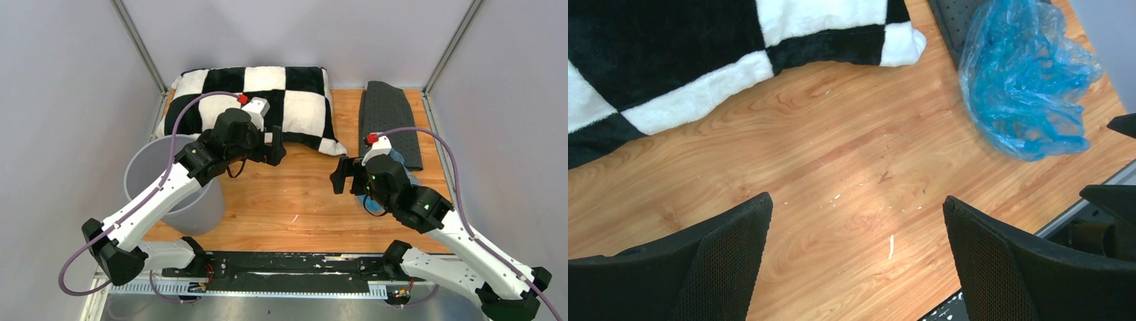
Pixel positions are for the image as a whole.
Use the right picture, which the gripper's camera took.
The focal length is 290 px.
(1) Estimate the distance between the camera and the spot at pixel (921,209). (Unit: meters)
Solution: 0.435 m
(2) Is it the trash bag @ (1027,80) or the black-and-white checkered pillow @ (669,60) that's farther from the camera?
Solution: The trash bag
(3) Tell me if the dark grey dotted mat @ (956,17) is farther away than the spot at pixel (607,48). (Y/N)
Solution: Y
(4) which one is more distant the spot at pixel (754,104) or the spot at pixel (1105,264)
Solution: The spot at pixel (754,104)
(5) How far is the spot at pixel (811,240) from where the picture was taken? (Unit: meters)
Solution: 0.392 m
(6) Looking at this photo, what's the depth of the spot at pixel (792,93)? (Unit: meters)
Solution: 0.409 m
